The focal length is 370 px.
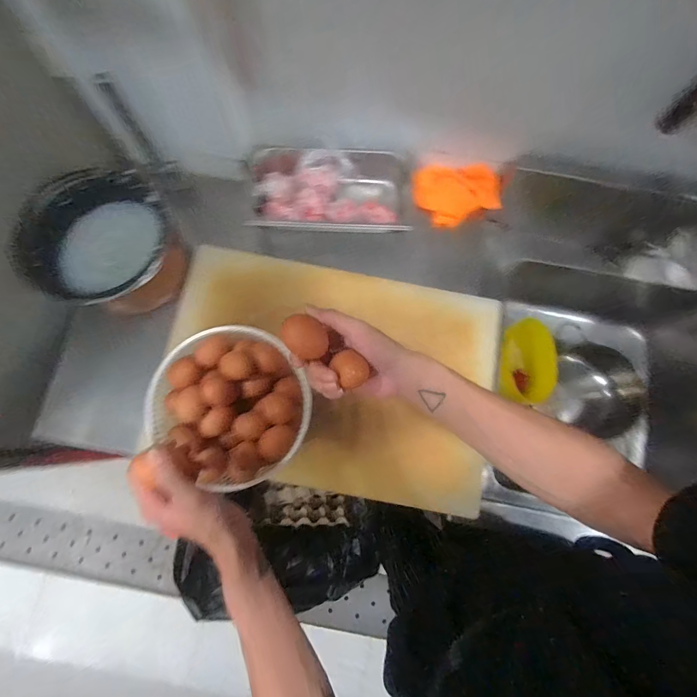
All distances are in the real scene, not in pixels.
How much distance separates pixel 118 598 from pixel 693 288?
2031mm

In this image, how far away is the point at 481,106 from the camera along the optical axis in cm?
68.8

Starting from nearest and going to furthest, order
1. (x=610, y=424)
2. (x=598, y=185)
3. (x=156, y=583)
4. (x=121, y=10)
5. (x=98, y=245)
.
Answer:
1. (x=121, y=10)
2. (x=98, y=245)
3. (x=598, y=185)
4. (x=610, y=424)
5. (x=156, y=583)

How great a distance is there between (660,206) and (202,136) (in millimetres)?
853

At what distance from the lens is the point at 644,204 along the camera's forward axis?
69.9 cm

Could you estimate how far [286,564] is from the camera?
0.883 meters

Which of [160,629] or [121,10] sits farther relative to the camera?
[160,629]

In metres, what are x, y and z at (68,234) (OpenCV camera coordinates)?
(-0.474, -0.192, 0.622)

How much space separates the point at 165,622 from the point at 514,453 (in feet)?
5.288

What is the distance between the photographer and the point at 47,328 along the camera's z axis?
0.680 meters

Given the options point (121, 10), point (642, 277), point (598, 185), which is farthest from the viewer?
point (642, 277)

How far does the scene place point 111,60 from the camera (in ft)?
1.782

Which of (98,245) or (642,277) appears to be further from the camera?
(642,277)

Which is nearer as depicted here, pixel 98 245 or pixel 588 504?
pixel 588 504

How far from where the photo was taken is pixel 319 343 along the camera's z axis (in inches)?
15.77

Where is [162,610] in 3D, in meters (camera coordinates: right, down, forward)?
(-0.702, 0.991, 1.390)

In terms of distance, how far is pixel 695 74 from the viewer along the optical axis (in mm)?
532

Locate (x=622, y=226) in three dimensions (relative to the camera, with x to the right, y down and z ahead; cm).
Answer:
(55.4, -24.8, 74.4)

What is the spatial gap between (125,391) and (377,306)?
0.563 meters

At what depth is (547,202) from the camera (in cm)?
76.5

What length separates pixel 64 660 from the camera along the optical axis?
1.438 meters

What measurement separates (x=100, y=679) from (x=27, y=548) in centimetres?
58.2

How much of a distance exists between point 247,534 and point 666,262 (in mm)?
981
